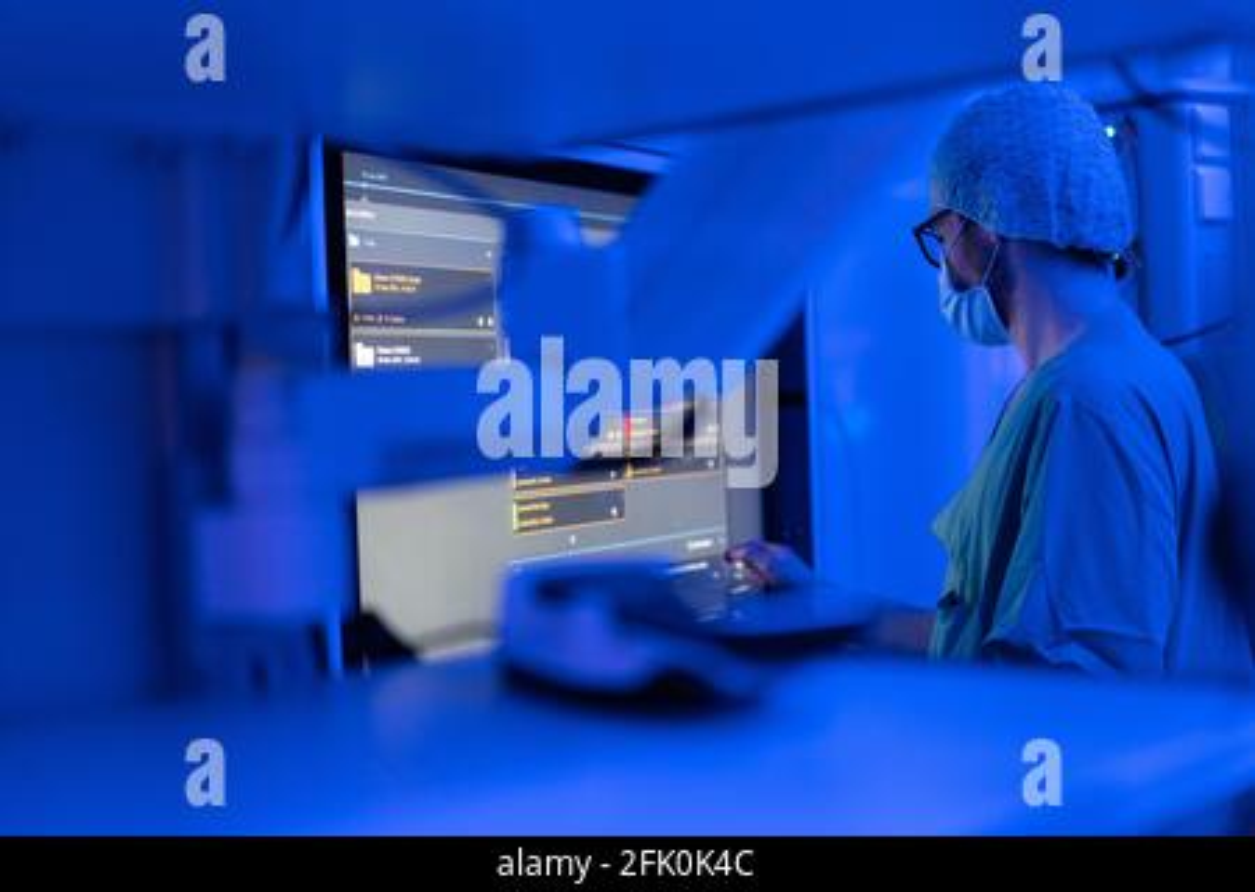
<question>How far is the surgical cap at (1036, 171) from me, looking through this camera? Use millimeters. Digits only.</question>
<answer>2301</answer>
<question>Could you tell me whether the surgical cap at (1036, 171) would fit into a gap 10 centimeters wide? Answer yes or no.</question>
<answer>no</answer>
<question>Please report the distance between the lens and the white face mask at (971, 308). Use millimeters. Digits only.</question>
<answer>2346</answer>
